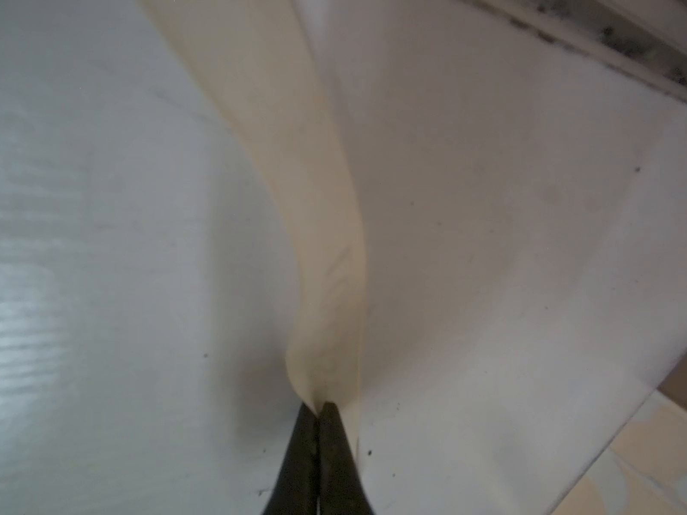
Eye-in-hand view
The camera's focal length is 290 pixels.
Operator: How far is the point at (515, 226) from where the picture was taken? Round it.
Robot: 4 in
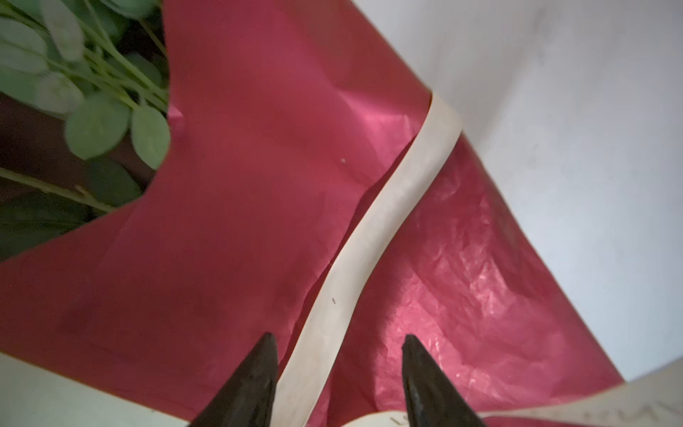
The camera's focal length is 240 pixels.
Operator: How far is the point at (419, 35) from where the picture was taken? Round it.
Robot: 8 in
